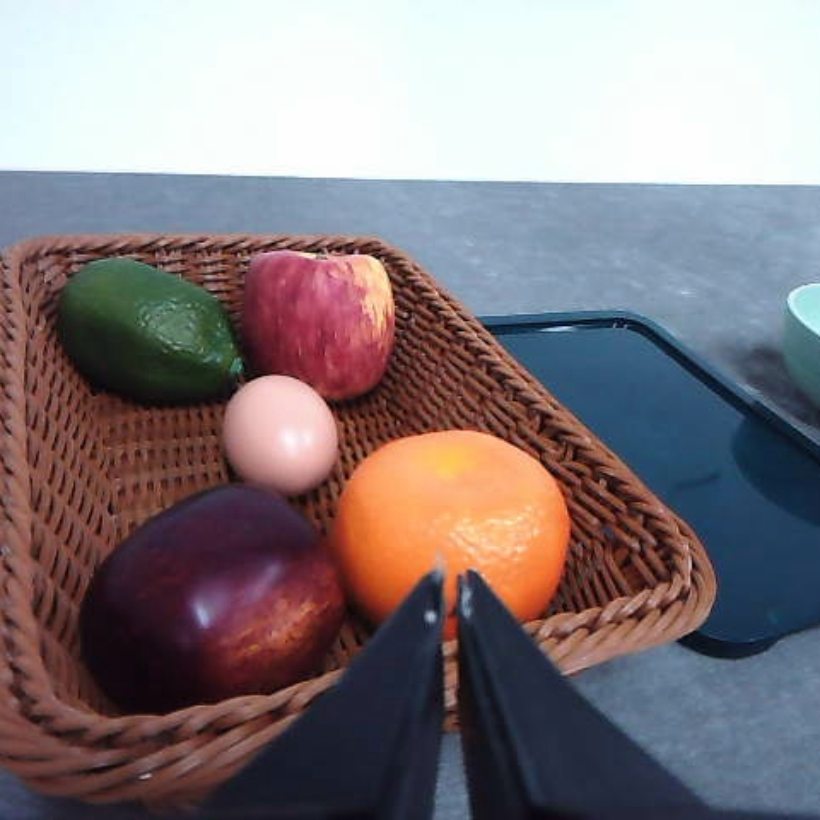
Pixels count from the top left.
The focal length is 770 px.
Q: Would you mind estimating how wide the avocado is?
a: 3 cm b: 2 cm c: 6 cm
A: c: 6 cm
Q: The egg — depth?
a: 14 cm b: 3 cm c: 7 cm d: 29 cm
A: d: 29 cm
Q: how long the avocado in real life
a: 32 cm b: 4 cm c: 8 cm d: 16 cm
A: c: 8 cm
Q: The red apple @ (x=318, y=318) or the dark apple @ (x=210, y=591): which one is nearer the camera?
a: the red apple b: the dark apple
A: b: the dark apple
